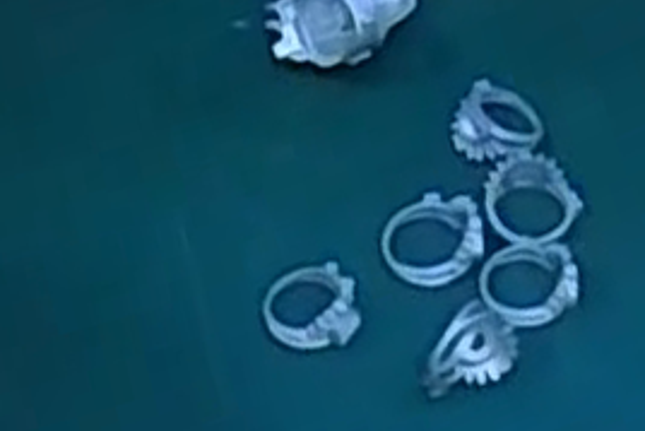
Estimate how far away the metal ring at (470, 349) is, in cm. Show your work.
Opposite edges: (495, 312), (430, 398)
Real size ≈ 2.4 cm
Size in pixels = √((495 - 430)² + (398 - 312)²) = 108 px
Focal length ≈ 1550 px
Depth = focal length · real size / size in pixels = 1550 · 2.4 / 108 = 34.4 cm
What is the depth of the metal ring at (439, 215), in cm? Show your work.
Opposite edges: (379, 242), (485, 242)
Real size ≈ 2.5 cm
Size in pixels = 485 - 379 = 106 px
Depth = focal length · real size / size in pixels = 1550 · 2.5 / 106 = 36.6 cm
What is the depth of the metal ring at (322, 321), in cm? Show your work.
Opposite edges: (260, 313), (360, 313)
Real size ≈ 2.3 cm
Size in pixels = 360 - 260 = 100 px
Depth = focal length · real size / size in pixels = 1550 · 2.3 / 100 = 35.6 cm
